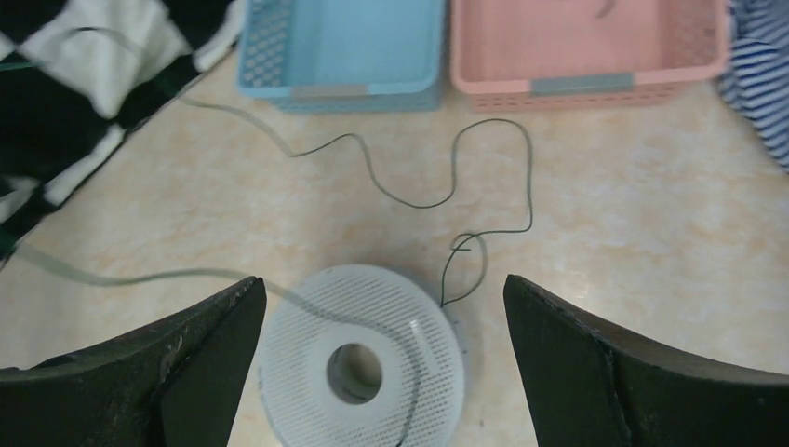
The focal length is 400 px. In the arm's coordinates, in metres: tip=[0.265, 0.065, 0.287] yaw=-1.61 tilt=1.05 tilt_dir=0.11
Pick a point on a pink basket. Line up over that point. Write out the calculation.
Pink basket: at (546, 53)
Going straight down, the gripper lands at: (458, 289)
Error right in the picture ~ 0.100 m
Error up in the picture ~ 0.242 m
Picture right, in the arm's axes = (cos(yaw), sin(yaw)) = (cos(-1.61), sin(-1.61)) = (-0.039, -0.999)
Picture up, in the arm's axes = (-sin(yaw), cos(yaw)) = (0.999, -0.039)
Move = error right * picture right + error up * picture up = 0.100 * (-0.039, -0.999) + 0.242 * (0.999, -0.039) = (0.238, -0.109) m
New position = tip + move = (0.265, 0.065) + (0.238, -0.109) = (0.503, -0.044) m
Distance to move = sqrt(0.238**2 + (-0.109)**2) = 0.262 m
Already lined up (within 0.02 m)? 0.262 >= 0.02, so no
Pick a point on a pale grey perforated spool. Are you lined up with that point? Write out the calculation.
Pale grey perforated spool: at (393, 318)
Going straight down, the gripper lands at: (458, 289)
Error right in the picture ~ -0.052 m
Error up in the picture ~ -0.027 m
Picture right, in the arm's axes = (cos(yaw), sin(yaw)) = (cos(-1.61), sin(-1.61)) = (-0.039, -0.999)
Picture up, in the arm's axes = (-sin(yaw), cos(yaw)) = (0.999, -0.039)
Move = error right * picture right + error up * picture up = -0.052 * (-0.039, -0.999) + (-0.027) * (0.999, -0.039) = (-0.025, 0.053) m
New position = tip + move = (0.265, 0.065) + (-0.025, 0.053) = (0.240, 0.118) m
Distance to move = sqrt((-0.025)**2 + 0.053**2) = 0.059 m
Lined up (within 0.02 m)? 0.059 >= 0.02, so no
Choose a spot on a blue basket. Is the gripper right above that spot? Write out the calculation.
Blue basket: at (338, 55)
Going straight down, the gripper lands at: (458, 289)
Error right in the picture ~ -0.133 m
Error up in the picture ~ 0.274 m
Picture right, in the arm's axes = (cos(yaw), sin(yaw)) = (cos(-1.61), sin(-1.61)) = (-0.039, -0.999)
Picture up, in the arm's axes = (-sin(yaw), cos(yaw)) = (0.999, -0.039)
Move = error right * picture right + error up * picture up = -0.133 * (-0.039, -0.999) + 0.274 * (0.999, -0.039) = (0.279, 0.122) m
New position = tip + move = (0.265, 0.065) + (0.279, 0.122) = (0.544, 0.187) m
Distance to move = sqrt(0.279**2 + 0.122**2) = 0.305 m
Lined up (within 0.02 m)? 0.305 >= 0.02, so no
